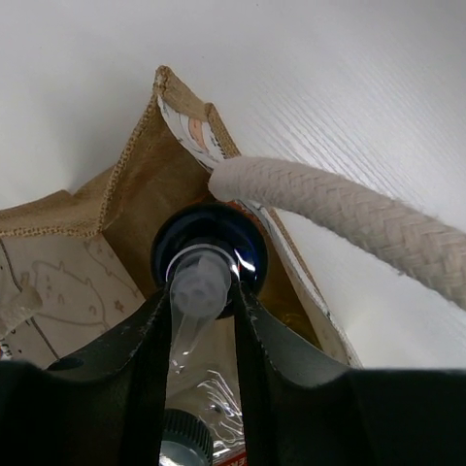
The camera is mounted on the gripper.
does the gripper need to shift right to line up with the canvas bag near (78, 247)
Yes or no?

no

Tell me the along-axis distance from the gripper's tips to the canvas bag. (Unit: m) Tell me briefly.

Approx. 0.083 meters.

